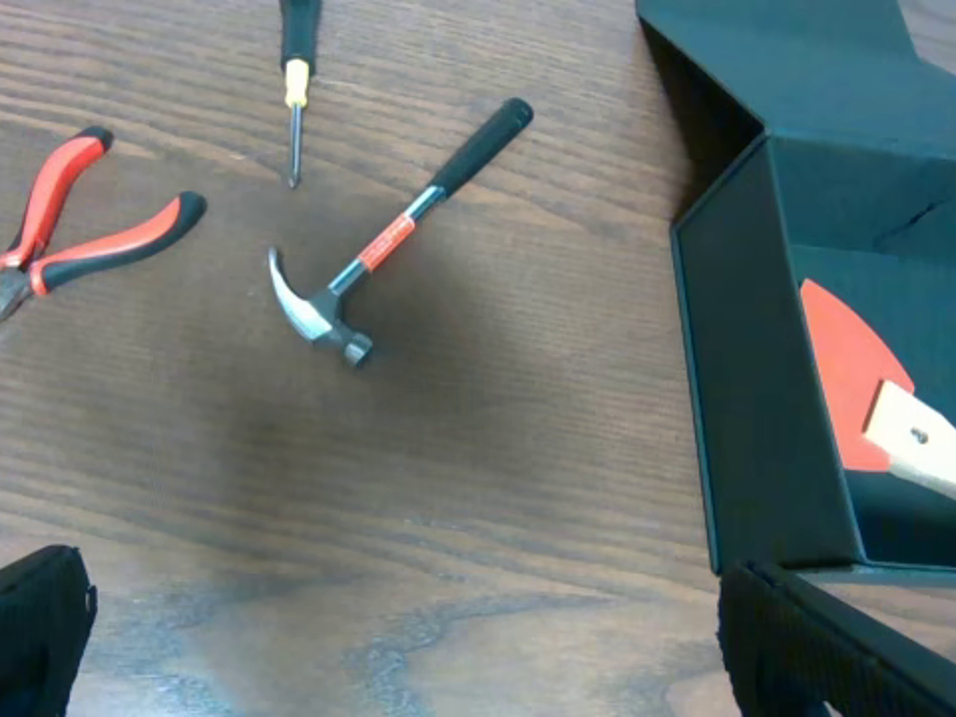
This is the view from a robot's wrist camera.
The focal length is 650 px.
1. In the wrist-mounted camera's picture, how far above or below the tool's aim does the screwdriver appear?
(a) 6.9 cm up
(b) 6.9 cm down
(a)
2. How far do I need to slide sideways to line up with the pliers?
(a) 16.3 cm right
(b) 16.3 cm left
(b)
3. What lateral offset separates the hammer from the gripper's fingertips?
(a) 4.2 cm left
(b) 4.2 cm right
(a)
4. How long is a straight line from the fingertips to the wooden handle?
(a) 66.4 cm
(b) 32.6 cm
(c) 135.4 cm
(b)
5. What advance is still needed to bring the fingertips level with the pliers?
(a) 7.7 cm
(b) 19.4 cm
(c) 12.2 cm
(b)
